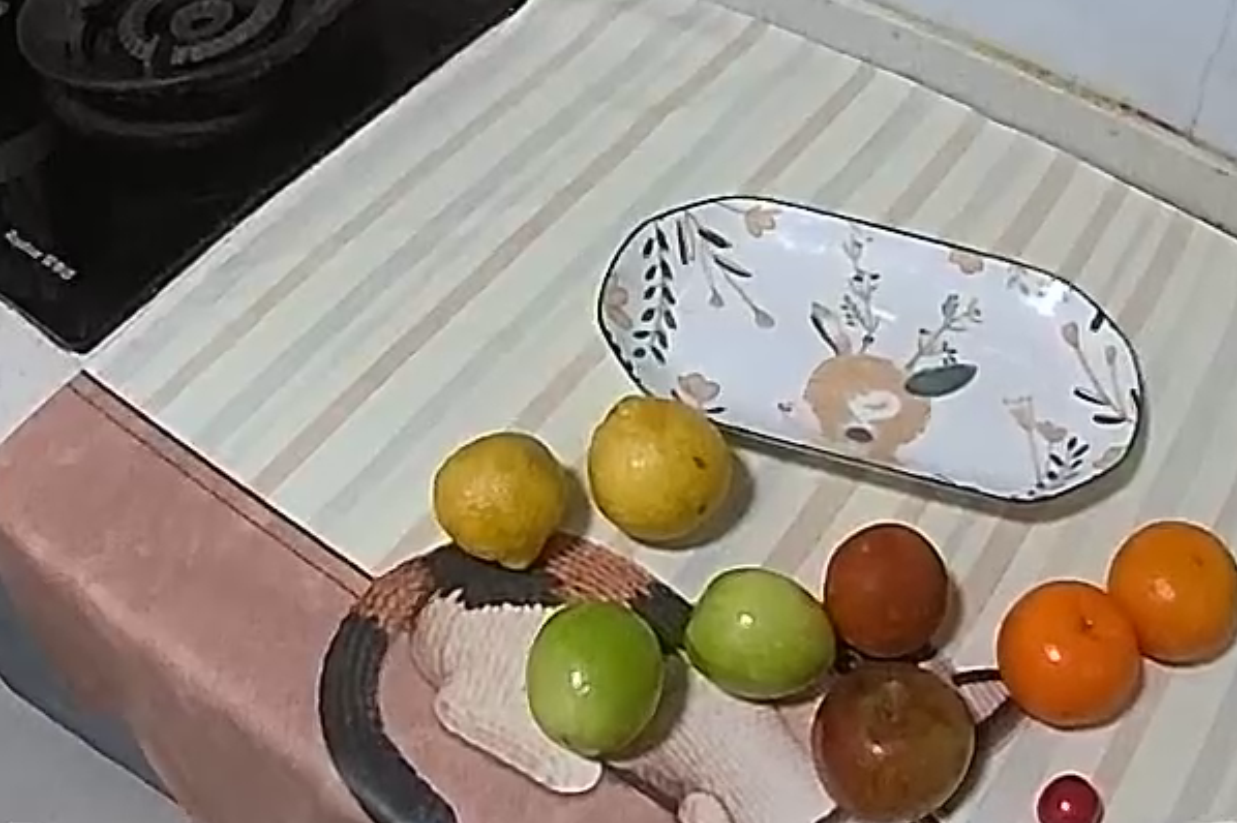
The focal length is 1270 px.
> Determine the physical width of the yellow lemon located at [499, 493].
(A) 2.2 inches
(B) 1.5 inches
(A) 2.2 inches
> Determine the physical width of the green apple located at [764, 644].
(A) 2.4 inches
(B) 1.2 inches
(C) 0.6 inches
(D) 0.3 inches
(A) 2.4 inches
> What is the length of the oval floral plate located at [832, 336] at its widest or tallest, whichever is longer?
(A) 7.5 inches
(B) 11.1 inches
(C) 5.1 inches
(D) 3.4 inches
(B) 11.1 inches
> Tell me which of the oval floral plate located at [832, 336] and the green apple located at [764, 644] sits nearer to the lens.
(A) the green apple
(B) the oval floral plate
(A) the green apple
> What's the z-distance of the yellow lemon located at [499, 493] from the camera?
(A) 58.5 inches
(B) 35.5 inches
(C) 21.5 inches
(C) 21.5 inches
